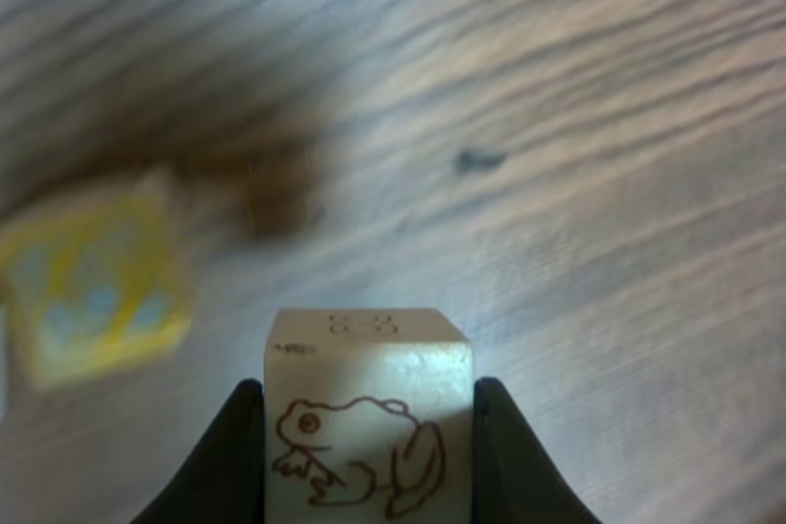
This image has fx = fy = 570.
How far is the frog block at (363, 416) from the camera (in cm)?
8.1
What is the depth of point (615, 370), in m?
0.17
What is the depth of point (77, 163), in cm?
12.5
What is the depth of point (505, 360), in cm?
16.0
